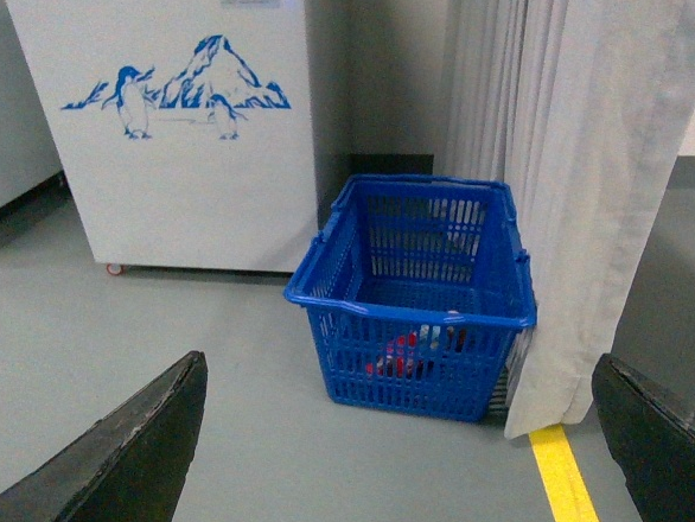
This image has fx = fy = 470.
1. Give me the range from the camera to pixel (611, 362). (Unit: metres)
0.094 meters
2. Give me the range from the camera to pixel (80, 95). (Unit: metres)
0.808 meters
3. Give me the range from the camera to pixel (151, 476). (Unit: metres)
0.079 meters
